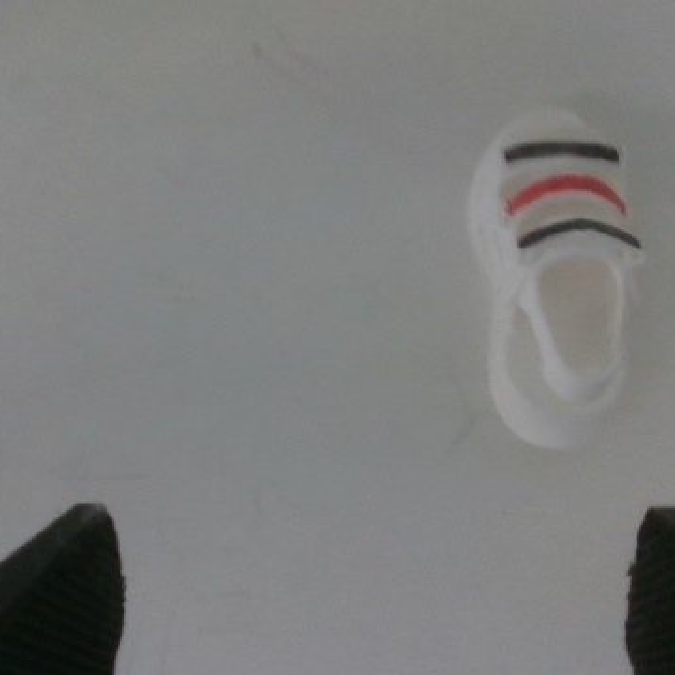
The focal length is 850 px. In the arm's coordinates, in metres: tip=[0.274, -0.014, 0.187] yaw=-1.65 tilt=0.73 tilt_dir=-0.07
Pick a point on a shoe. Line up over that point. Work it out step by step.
Shoe: pixel (559, 282)
Going straight down, the gripper lands at: (356, 633)
Offset right in the picture ≈ 0.065 m
Offset up in the picture ≈ 0.103 m
Picture right, in the arm's axes = (cos(yaw), sin(yaw)) = (cos(-1.65), sin(-1.65)) = (-0.079, -0.997)
Picture up, in the arm's axes = (-sin(yaw), cos(yaw)) = (0.997, -0.079)
Move = offset right × picture right + offset up × picture up = 0.065 × (-0.079, -0.997) + 0.103 × (0.997, -0.079) = (0.098, -0.073) m
New position = tip + move = (0.274, -0.014) + (0.098, -0.073) = (0.372, -0.087) m
Distance to move = √(0.098² + (-0.073)²) = 0.122 m
Lined up already (within 0.02 m)? 0.122 ≥ 0.02, so no
